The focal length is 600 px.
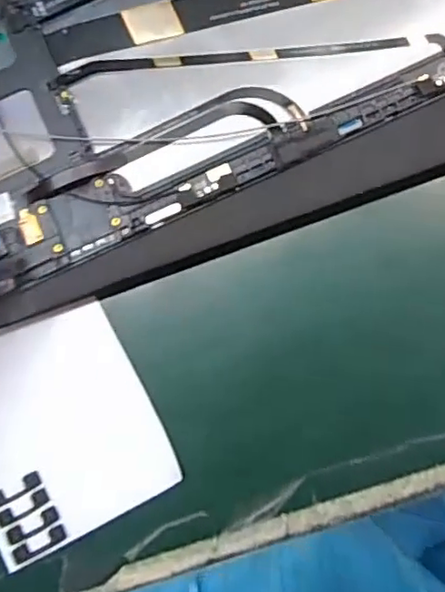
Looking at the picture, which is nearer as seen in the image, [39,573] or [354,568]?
[39,573]

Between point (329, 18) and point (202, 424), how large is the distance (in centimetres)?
15.4

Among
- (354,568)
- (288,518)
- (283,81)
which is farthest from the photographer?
(354,568)

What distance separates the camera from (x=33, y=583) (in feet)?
0.754

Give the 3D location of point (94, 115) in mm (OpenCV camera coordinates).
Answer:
(-45, -65, 204)

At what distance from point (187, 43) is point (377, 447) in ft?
0.521

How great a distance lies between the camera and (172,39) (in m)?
0.203

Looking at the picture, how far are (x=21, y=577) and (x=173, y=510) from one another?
0.193 ft

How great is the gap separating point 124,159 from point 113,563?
14.2 centimetres

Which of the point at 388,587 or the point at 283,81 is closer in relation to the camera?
the point at 283,81

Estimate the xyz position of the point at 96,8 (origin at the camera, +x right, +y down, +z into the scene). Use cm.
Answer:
(-4.6, -10.6, 20.5)

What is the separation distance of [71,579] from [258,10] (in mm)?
213

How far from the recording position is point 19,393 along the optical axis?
0.238 meters

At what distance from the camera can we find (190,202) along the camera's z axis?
0.202 meters

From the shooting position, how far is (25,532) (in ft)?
0.751

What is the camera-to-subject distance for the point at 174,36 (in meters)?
0.203

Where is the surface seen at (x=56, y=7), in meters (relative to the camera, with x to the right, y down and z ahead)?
(-0.060, -0.105, 0.203)

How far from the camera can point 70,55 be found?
0.207m

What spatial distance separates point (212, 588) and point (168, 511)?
48 mm

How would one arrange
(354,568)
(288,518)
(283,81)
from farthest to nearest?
1. (354,568)
2. (288,518)
3. (283,81)

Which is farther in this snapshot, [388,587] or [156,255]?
[388,587]

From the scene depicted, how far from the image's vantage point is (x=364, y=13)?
20.1 cm

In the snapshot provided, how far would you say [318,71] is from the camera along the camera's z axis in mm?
201
